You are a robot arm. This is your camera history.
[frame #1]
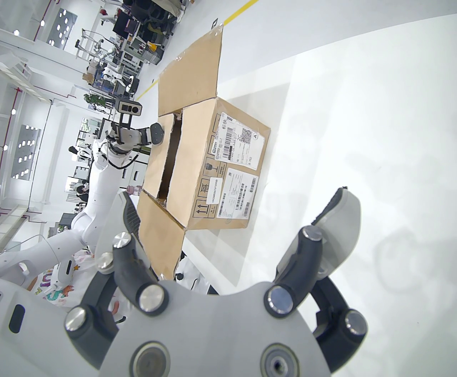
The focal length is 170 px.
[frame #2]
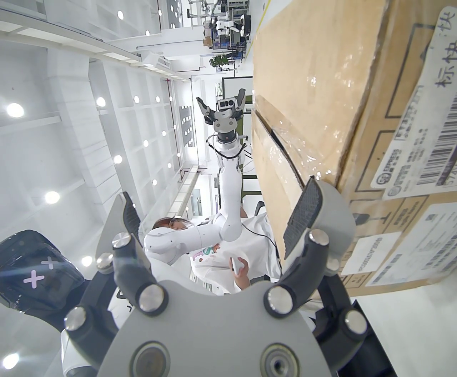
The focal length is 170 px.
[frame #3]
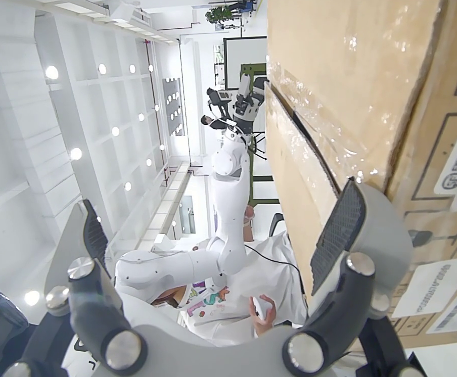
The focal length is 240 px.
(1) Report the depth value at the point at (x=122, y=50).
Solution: About 248.2 inches.
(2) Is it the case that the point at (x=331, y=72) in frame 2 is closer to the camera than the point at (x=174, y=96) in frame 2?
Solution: Yes.
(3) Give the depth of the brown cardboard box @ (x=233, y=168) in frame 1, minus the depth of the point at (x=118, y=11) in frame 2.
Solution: -168.3 inches.
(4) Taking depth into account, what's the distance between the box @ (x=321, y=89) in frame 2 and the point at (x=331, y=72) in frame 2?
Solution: About 0.4 inches.
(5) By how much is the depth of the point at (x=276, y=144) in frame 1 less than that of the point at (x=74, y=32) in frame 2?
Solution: 113.2 inches.
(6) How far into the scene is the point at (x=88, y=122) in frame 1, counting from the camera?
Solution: About 215.5 inches.
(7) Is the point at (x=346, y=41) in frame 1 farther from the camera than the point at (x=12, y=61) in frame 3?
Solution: No.
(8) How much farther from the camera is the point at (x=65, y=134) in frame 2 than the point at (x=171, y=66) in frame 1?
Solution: 134.1 inches.
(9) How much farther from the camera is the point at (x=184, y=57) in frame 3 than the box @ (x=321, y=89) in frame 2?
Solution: 272.7 inches.
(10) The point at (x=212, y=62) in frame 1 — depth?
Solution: About 11.2 inches.
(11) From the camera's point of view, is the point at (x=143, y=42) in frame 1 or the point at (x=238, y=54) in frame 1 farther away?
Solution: The point at (x=143, y=42) in frame 1.
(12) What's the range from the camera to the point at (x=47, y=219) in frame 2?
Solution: About 133.2 inches.
